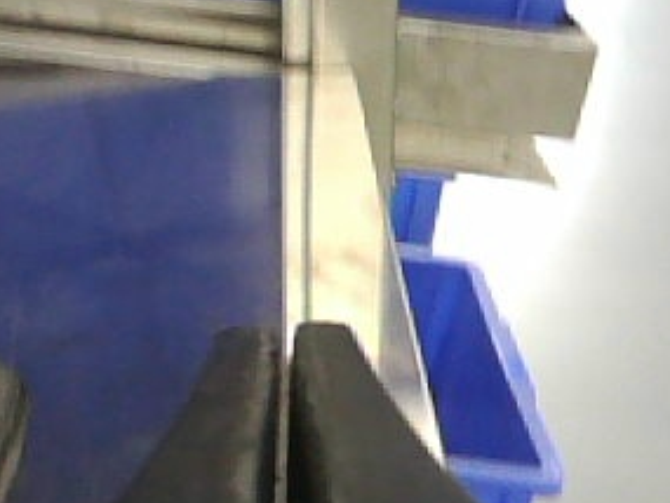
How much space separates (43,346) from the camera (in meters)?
0.412

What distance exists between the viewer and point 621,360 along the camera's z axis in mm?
1767

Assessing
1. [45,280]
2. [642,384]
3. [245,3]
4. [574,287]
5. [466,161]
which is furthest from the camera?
[574,287]

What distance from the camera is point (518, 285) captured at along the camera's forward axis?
193.5 centimetres

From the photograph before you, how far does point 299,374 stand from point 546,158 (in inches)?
26.64

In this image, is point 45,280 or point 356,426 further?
point 45,280

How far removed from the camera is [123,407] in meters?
0.384

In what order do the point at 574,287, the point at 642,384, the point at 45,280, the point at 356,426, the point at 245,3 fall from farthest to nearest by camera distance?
the point at 574,287
the point at 642,384
the point at 245,3
the point at 45,280
the point at 356,426

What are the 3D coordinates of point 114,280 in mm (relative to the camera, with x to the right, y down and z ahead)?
(-85, 11, 449)

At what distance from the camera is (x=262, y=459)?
0.315 feet

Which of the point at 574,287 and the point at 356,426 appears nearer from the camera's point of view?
the point at 356,426

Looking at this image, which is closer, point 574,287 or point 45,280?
point 45,280

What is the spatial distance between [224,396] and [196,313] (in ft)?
1.075

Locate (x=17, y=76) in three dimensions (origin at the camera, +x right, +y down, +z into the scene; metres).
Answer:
(-0.175, -0.096, 0.627)

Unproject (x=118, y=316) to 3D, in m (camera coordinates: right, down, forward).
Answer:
(-0.079, 0.024, 0.429)

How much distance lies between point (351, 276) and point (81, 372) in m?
0.113

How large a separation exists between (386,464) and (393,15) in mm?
553

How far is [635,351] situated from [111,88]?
132.4 cm

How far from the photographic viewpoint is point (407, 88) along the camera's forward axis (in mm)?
705

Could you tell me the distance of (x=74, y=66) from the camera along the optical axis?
2.109 feet

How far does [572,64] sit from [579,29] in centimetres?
3.7

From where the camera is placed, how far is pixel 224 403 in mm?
105

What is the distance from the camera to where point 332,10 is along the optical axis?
625 millimetres
